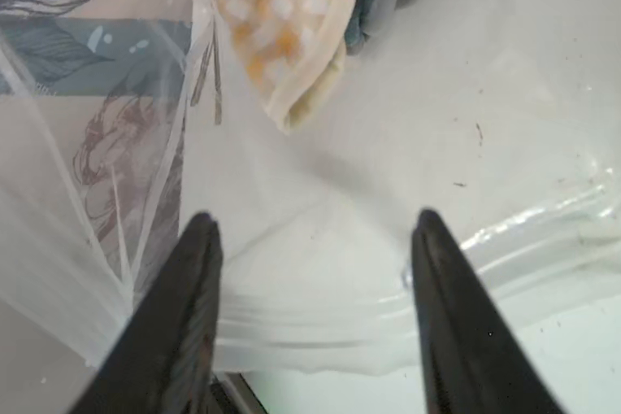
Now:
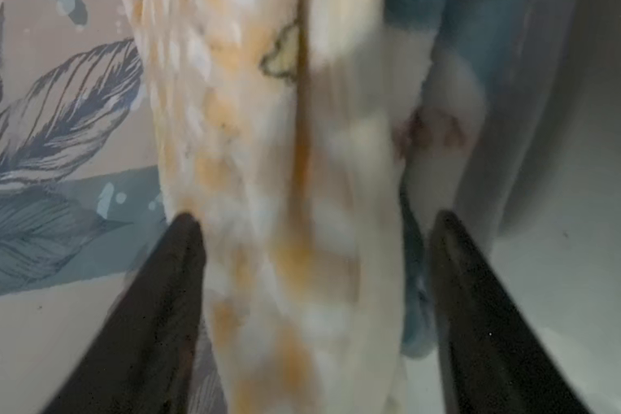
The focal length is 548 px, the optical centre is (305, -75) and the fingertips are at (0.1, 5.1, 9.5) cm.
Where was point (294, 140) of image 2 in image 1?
out of view
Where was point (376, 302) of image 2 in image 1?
[341, 1]
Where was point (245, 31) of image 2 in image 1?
out of view
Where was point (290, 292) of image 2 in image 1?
out of view
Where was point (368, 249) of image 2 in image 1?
out of view
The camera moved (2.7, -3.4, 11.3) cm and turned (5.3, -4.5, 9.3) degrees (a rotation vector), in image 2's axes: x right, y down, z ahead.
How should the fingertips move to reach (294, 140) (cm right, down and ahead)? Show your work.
Same point in image 1: out of view, so can't triangulate
Depth ≈ 11.7 cm
Right of the camera ≈ -0.2 cm
Down from the camera ≈ 4.3 cm
Offset = (right, down, depth) - fingertips = (-0.2, 4.3, 11.7) - (0.1, 5.1, 9.5) = (-0.3, -0.8, 2.2) cm
If I closed now, would that point be between the fingertips? no
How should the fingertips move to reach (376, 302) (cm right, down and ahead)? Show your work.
Same point in image 1: (341, 1)
Lens distortion: small
Corrected for the turn = (341, 1) rotated by (-5.3, 4.5, -9.3) degrees = (402, 44)
Shift in y = 44 - 302 = -258 px
Pixels from centre = 44 - (-75) = 119 px
Depth = (focal length * move down - pixels from centre * move ahead) / shift = (548 * (-3.4) - 119 * 11.3) / (-258) = (-1863.2 - 1344.7) / (-258) = -3207.9 / (-258) = 12.4 cm
Right of the camera ≈ 1.6 cm
Down from the camera ≈ 8.0 cm
Offset = (right, down, depth) - fingertips = (1.6, 8.0, 12.4) - (0.1, 5.1, 9.5) = (1.5, 2.9, 2.9) cm
If I closed now, would that point be between the fingertips? no
